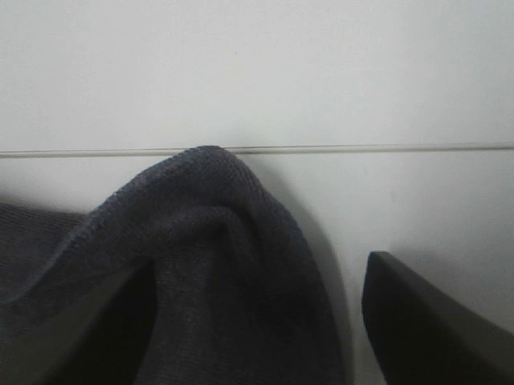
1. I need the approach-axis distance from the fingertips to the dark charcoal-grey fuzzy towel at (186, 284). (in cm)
1.6 cm
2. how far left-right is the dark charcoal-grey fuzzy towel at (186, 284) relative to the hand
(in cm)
Left by 2.4 cm
